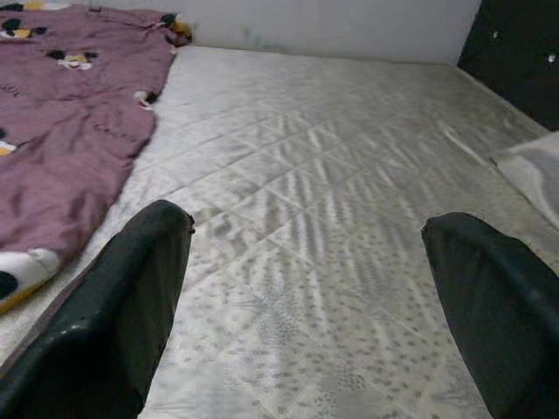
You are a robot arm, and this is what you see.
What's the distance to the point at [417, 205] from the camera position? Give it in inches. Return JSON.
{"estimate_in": 27.1}
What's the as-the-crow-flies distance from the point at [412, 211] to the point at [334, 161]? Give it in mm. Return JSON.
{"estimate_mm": 203}
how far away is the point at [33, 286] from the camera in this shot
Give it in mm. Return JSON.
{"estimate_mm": 446}
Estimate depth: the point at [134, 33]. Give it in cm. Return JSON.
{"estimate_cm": 117.3}
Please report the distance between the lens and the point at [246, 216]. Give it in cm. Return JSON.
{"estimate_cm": 60.8}
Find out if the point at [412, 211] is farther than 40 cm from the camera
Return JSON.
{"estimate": true}
